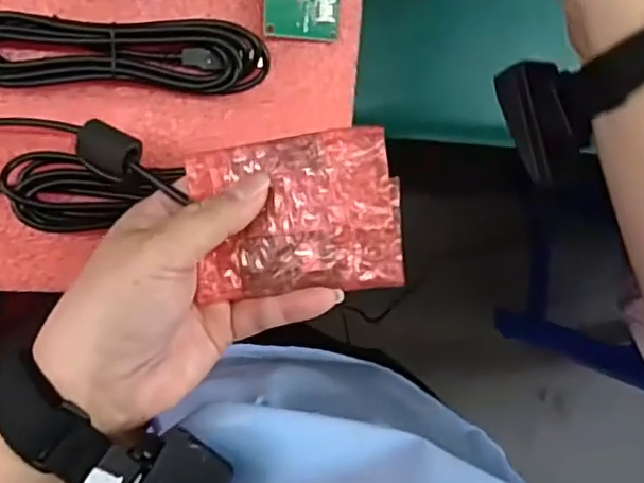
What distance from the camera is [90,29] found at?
12.76 inches

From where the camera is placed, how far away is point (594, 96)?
1.193 feet

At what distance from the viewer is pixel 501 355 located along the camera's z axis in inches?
55.28

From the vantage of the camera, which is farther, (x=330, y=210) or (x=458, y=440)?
(x=458, y=440)

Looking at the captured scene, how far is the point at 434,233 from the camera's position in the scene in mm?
1352

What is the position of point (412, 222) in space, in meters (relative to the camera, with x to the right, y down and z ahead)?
(0.176, -0.040, 1.361)

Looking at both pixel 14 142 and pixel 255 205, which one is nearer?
pixel 255 205

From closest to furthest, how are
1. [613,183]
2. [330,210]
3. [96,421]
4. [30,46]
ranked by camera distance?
[96,421] < [330,210] < [30,46] < [613,183]

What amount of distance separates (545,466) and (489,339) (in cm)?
27.8

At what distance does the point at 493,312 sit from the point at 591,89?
1053 mm

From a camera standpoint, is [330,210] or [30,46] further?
[30,46]

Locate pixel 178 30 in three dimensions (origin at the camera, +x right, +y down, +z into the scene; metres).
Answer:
(-0.075, -0.111, 0.341)

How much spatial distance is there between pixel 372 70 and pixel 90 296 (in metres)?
0.41

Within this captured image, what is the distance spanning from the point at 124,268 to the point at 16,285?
0.429ft

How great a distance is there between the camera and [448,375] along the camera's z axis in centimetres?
141.7

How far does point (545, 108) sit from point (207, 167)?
0.19m

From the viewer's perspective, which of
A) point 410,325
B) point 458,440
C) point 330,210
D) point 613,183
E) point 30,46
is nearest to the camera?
point 330,210

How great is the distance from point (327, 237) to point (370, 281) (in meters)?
0.03

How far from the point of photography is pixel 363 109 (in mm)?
616

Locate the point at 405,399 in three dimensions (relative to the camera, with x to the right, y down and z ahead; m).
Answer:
(0.056, 0.107, 0.475)

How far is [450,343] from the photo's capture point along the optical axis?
1401 mm

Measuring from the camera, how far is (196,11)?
0.35 m

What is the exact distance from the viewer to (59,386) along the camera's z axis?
257 mm
